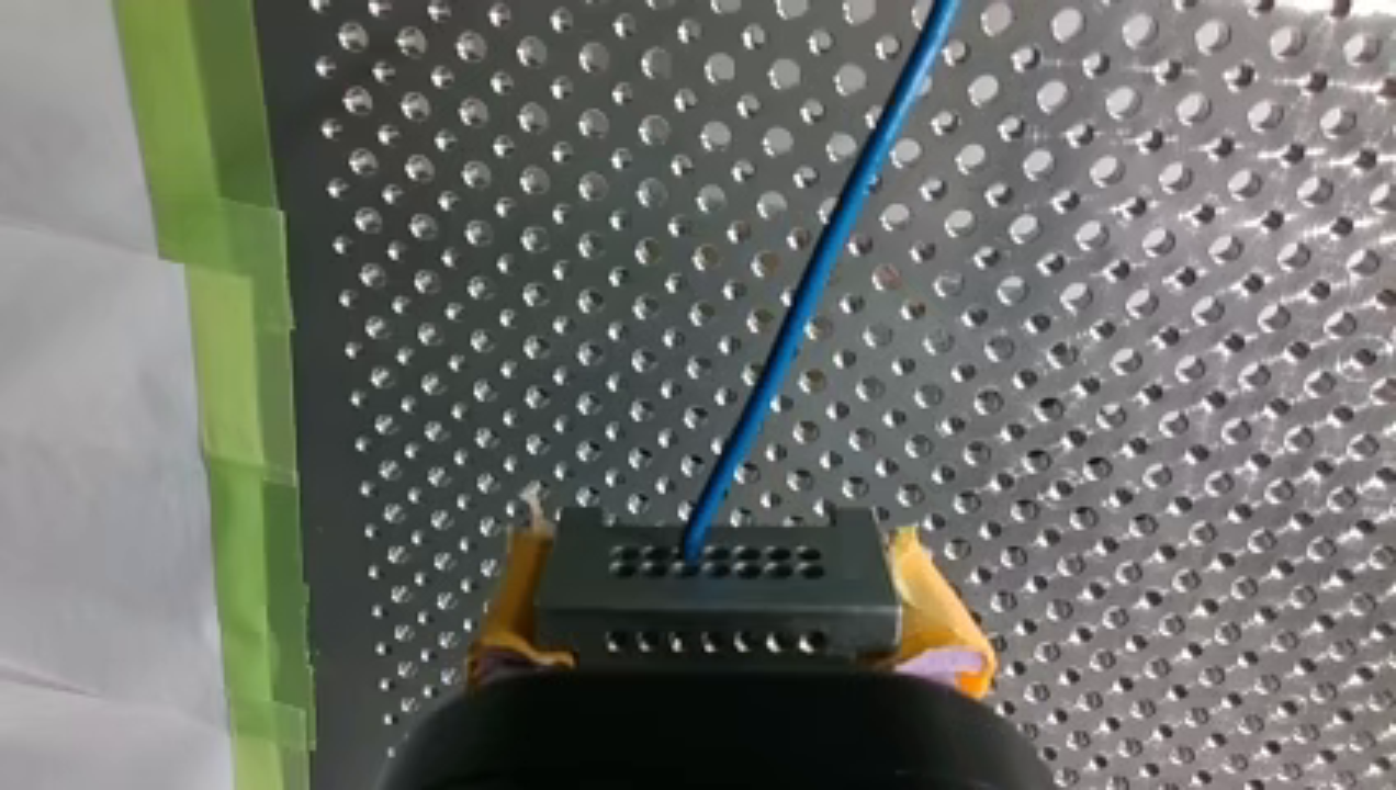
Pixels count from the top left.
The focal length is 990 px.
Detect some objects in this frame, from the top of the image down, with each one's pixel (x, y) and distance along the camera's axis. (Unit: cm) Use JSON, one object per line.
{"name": "green tape", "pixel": [192, 70], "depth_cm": 33.4}
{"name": "white paper sheet", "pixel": [110, 646], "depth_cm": 47.0}

